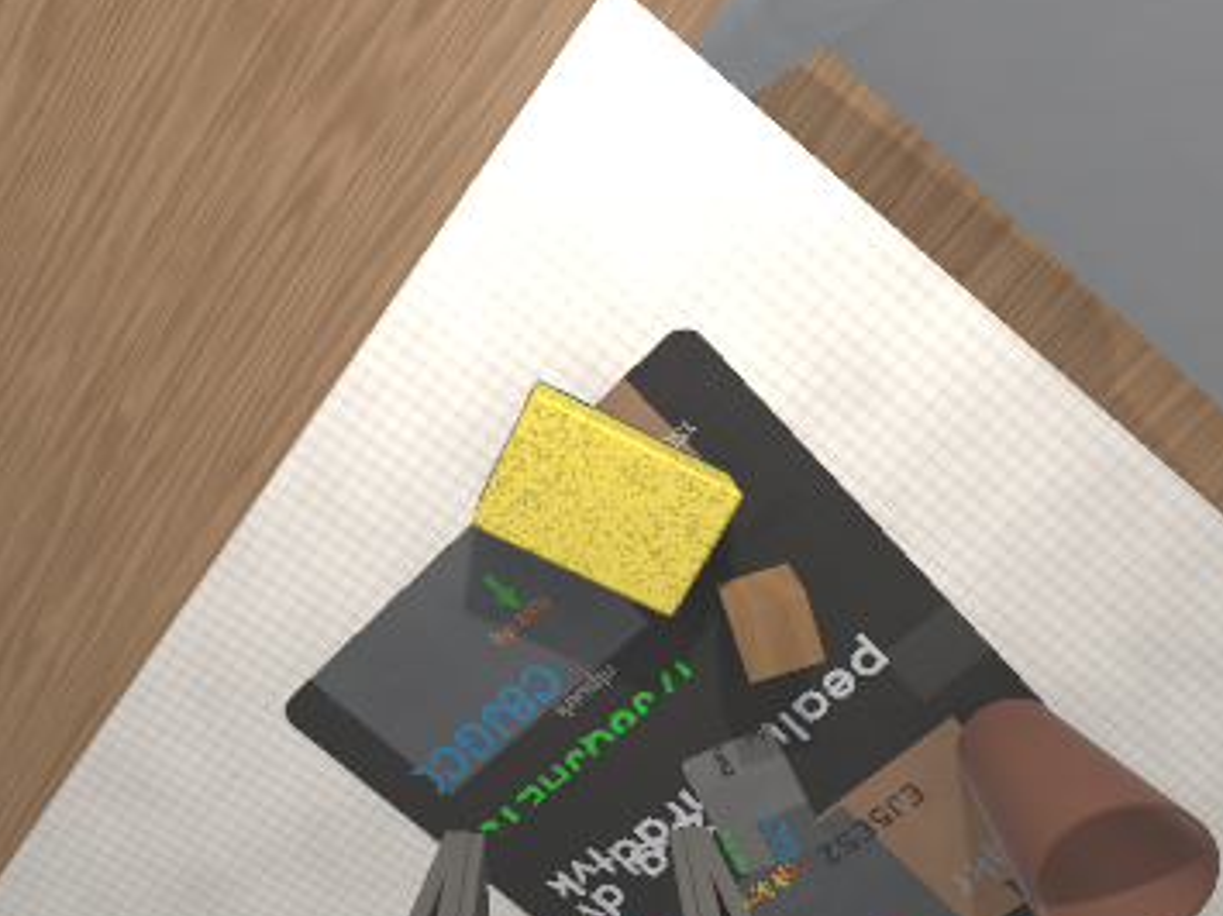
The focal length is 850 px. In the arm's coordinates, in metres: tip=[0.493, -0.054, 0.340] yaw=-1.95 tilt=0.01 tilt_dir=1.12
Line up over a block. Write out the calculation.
Block: pixel (769, 621)
Going straight down, the gripper lands at: (571, 377)
Offset right in the image ≈ 0.093 m
Offset up in the image ≈ -0.111 m
Image right, in the arm's axes = (cos(yaw), sin(yaw)) = (cos(-1.95), sin(-1.95)) = (-0.370, -0.929)
Image up, in the arm's axes = (-sin(yaw), cos(yaw)) = (0.929, -0.370)
Move = offset right × image right + offset up × image up = 0.093 × (-0.370, -0.929) + (-0.111) × (0.929, -0.370) = (-0.138, -0.045) m
Target = tip + move = (0.493, -0.054) + (-0.138, -0.045) = (0.355, -0.099) m
Length of the move = √((-0.138)² + (-0.045)²) = 0.145 m
Lined up already (within 0.02 m)? 0.145 ≥ 0.02, so no
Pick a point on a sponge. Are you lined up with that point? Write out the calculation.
Sponge: pixel (604, 501)
Going straight down, the gripper lands at: (571, 377)
Offset right in the image ≈ 0.014 m
Offset up in the image ≈ -0.049 m
Image right, in the arm's axes = (cos(yaw), sin(yaw)) = (cos(-1.95), sin(-1.95)) = (-0.370, -0.929)
Image up, in the arm's axes = (-sin(yaw), cos(yaw)) = (0.929, -0.370)
Move = offset right × image right + offset up × image up = 0.014 × (-0.370, -0.929) + (-0.049) × (0.929, -0.370) = (-0.051, 0.005) m
Target = tip + move = (0.493, -0.054) + (-0.051, 0.005) = (0.442, -0.049) m
Length of the move = √((-0.051)² + 0.005²) = 0.051 m
Lined up (within 0.02 m)? 0.051 ≥ 0.02, so no
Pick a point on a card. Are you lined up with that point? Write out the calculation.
Card: pixel (752, 800)
Going straight down, the gripper lands at: (571, 377)
Offset right in the image ≈ 0.098 m
Offset up in the image ≈ -0.240 m
Image right, in the arm's axes = (cos(yaw), sin(yaw)) = (cos(-1.95), sin(-1.95)) = (-0.370, -0.929)
Image up, in the arm's axes = (-sin(yaw), cos(yaw)) = (0.929, -0.370)
Move = offset right × image right + offset up × image up = 0.098 × (-0.370, -0.929) + (-0.240) × (0.929, -0.370) = (-0.259, -0.002) m
Target = tip + move = (0.493, -0.054) + (-0.259, -0.002) = (0.234, -0.056) m
Length of the move = √((-0.259)² + (-0.002)²) = 0.259 m
Lined up (within 0.02 m)? 0.259 ≥ 0.02, so no
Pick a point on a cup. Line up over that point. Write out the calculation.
Cup: pixel (1107, 859)
Going straight down, the gripper lands at: (571, 377)
Offset right in the image ≈ 0.259 m
Offset up in the image ≈ -0.231 m
Image right, in the arm's axes = (cos(yaw), sin(yaw)) = (cos(-1.95), sin(-1.95)) = (-0.370, -0.929)
Image up, in the arm's axes = (-sin(yaw), cos(yaw)) = (0.929, -0.370)
Move = offset right × image right + offset up × image up = 0.259 × (-0.370, -0.929) + (-0.231) × (0.929, -0.370) = (-0.310, -0.155) m
Target = tip + move = (0.493, -0.054) + (-0.310, -0.155) = (0.183, -0.209) m
Length of the move = √((-0.310)² + (-0.155)²) = 0.347 m
Lined up already (within 0.02 m)? 0.347 ≥ 0.02, so no
